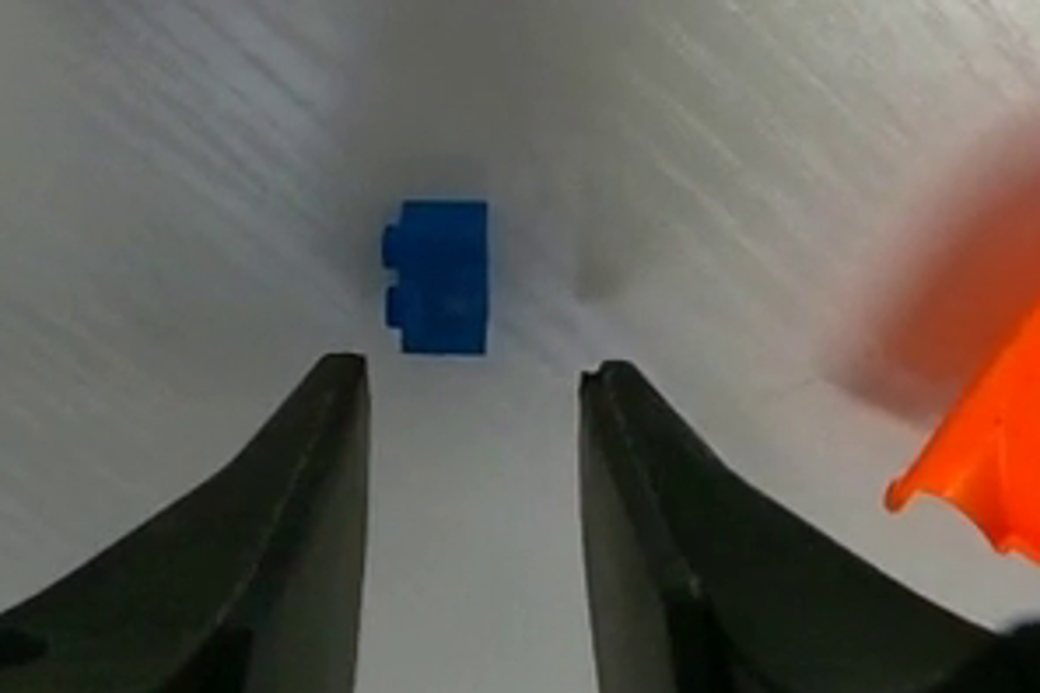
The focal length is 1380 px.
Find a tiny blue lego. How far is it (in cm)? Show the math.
Position in the image: (439, 239)
Edges: (435, 201), (435, 355)
Span in pixels = 355 - 201 = 154 px
Actual span ≈ 1.8 cm
Depth = focal length · actual span / span in pixels = 1380 · 1.8 / 154 = 16.1 cm
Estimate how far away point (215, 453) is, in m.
0.171
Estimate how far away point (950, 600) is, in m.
0.179
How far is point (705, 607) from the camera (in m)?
0.079
